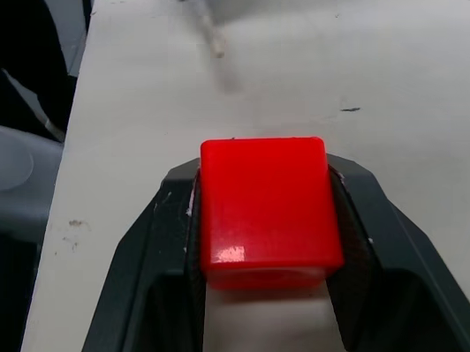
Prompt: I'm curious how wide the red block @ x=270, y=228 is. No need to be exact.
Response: Around 3 cm, I'd say.

